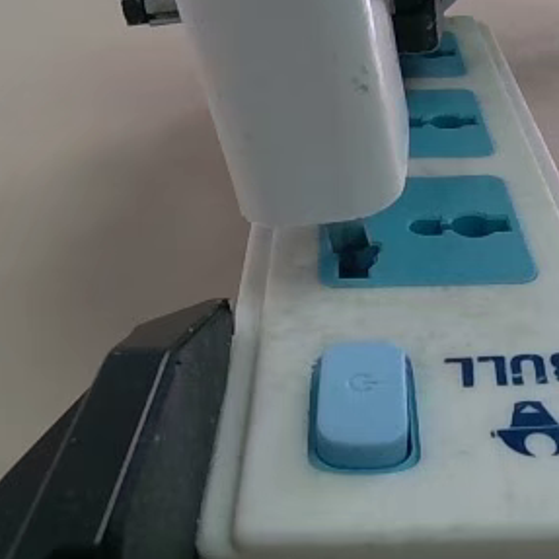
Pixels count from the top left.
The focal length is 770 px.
> Where would the socket land, top or bottom, once the image is given a quarter-turn counterclockwise? Answer in JSON.
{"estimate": "top"}
> Would the charger have a bigger row number than the switch in an image array where row 0 is the top? Answer in JSON.
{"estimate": "no"}
> If the socket were pushed straight away from the charger, which way would it move from the camera's view, left or right? Answer in JSON.
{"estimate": "right"}
> If the charger were picked up and set down right beside the socket, would it have moved mostly toward the camera or away from the camera? Answer in JSON.
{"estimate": "away from the camera"}
> If y increases upward from the bottom of the image, is the y of the socket minus the y of the charger negative or positive? Answer in JSON.
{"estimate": "negative"}
